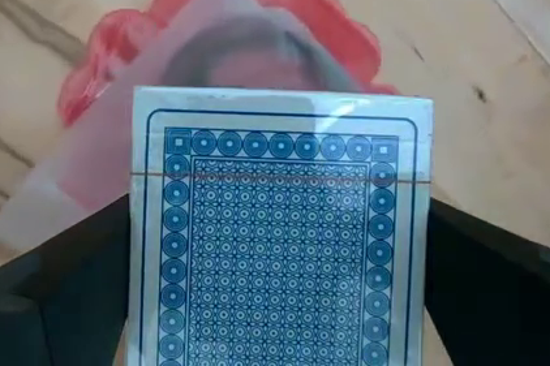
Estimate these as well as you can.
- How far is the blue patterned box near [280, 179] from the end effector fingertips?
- 1.6cm
